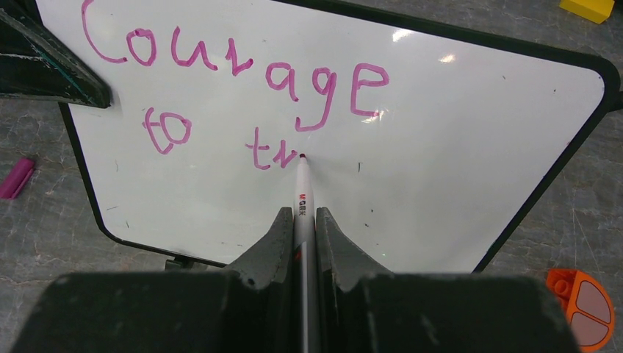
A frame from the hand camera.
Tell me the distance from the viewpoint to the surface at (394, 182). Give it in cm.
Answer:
That's 19.7 cm.
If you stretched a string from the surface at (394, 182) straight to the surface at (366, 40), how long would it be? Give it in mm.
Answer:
They're about 86 mm apart.
